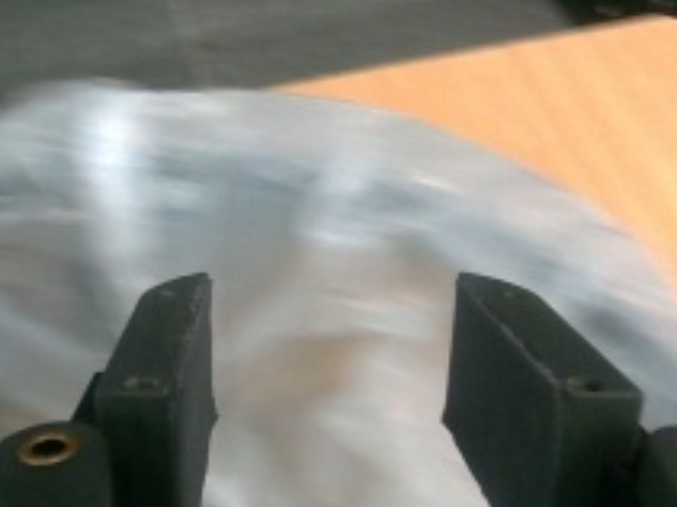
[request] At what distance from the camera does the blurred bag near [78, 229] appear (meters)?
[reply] 0.145 meters.
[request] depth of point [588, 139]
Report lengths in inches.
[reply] 21.4 inches.
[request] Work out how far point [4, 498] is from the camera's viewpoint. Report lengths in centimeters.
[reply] 5.9 centimeters.
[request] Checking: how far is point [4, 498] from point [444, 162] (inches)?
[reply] 4.6 inches.
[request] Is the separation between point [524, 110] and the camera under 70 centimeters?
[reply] Yep.
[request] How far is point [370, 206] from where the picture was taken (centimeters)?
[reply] 14.9 centimeters.
